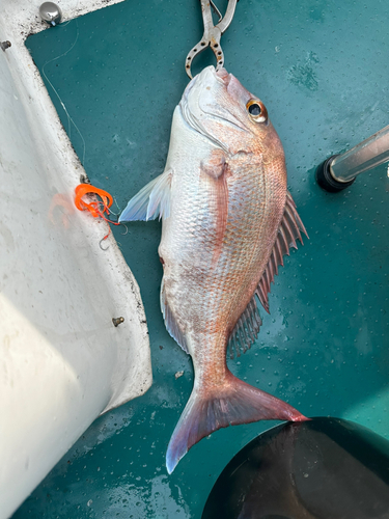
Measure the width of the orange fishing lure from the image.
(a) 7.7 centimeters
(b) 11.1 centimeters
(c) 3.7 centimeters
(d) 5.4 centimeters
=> (c) 3.7 centimeters
